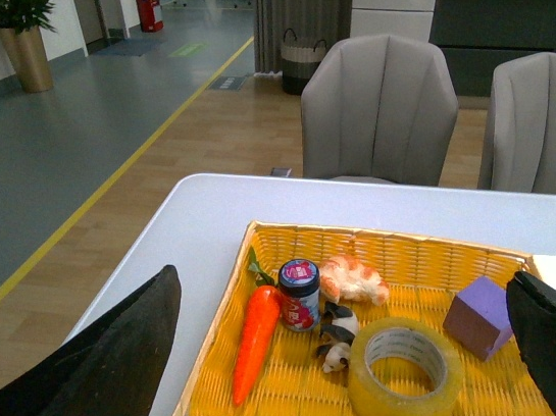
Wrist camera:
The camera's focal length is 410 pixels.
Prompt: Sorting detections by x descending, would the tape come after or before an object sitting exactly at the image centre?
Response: Before.

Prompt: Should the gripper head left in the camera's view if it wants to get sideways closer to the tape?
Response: No.

